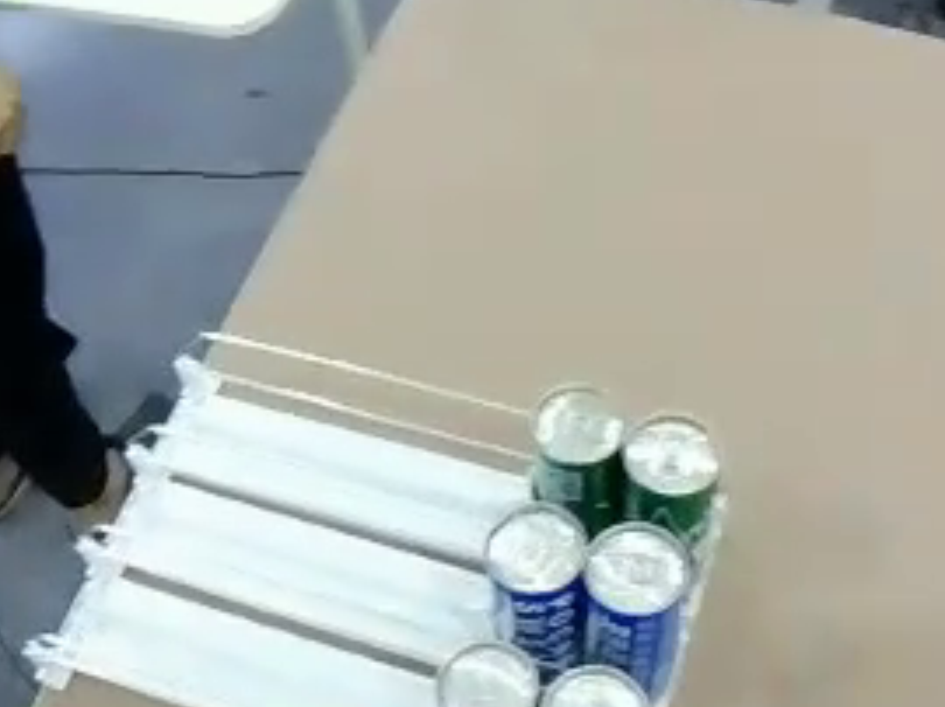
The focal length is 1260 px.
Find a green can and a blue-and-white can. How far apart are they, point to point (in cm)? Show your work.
Green can: pixel (673, 467), depth ≈ 64.6 cm
Blue-and-white can: pixel (642, 565), depth ≈ 62.1 cm
Offset in the image plane ≈ 5.4 cm
Depth offset = 64.6 − 62.1 = 2.5 cm
Distance = √(offset in the image plane² + depth offset²) = √(5.4² + 2.5²) = 6.0 cm
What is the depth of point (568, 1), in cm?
103.8
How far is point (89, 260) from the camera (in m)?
2.182
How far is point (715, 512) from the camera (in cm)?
77.2
